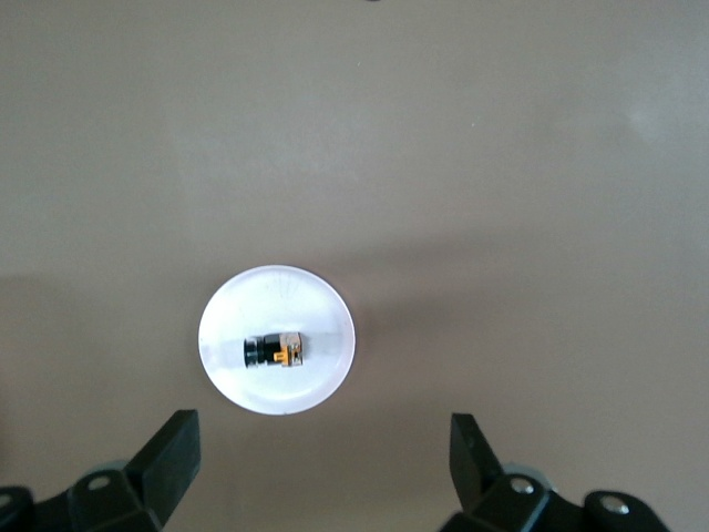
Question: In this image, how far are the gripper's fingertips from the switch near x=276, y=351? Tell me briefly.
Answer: From the fingertips, the distance to the switch near x=276, y=351 comes to 0.342 meters.

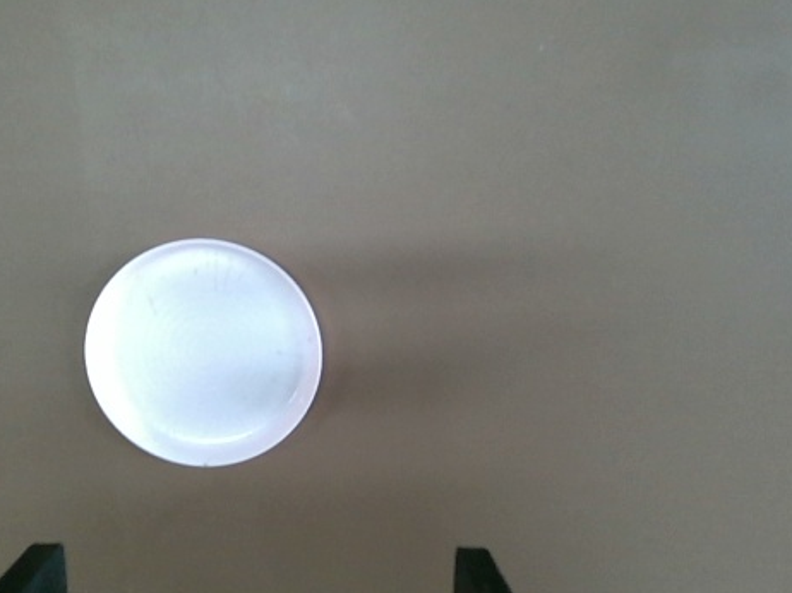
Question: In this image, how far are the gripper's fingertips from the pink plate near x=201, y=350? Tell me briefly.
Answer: From the fingertips, the distance to the pink plate near x=201, y=350 comes to 0.381 meters.

